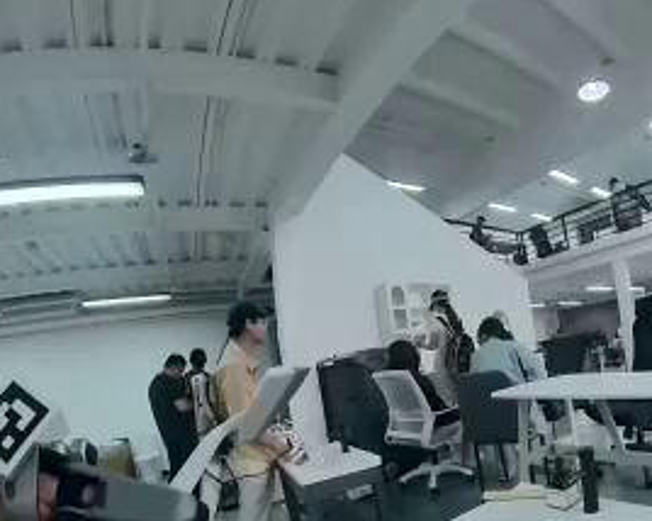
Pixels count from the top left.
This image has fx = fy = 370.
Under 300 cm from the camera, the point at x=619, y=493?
yes
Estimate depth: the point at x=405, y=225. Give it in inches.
190.8 in
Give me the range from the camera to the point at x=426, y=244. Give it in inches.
191.9 in
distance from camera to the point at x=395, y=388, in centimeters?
231.0 cm
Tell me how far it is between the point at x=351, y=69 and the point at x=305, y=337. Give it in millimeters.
2249 mm
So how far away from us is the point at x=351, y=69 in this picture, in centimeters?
200.6 cm
